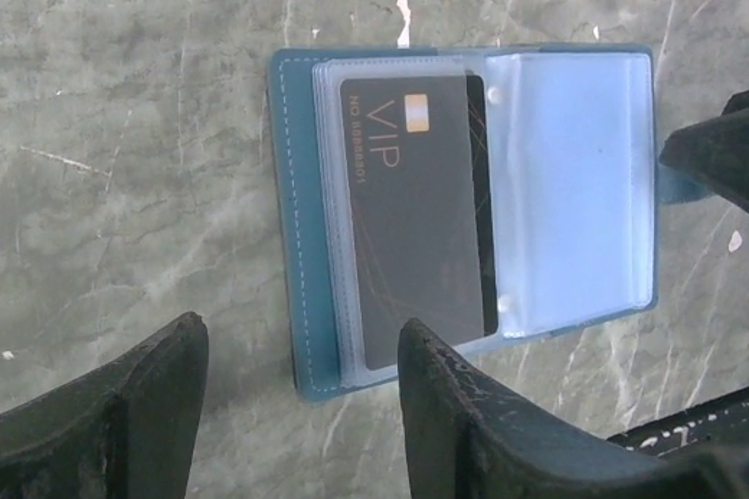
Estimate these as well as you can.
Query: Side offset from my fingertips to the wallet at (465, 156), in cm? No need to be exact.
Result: 5 right
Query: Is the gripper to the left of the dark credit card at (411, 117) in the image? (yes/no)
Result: Yes
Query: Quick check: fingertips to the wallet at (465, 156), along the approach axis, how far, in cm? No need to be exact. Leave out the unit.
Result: 7
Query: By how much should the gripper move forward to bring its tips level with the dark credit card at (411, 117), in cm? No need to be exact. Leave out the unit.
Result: 7
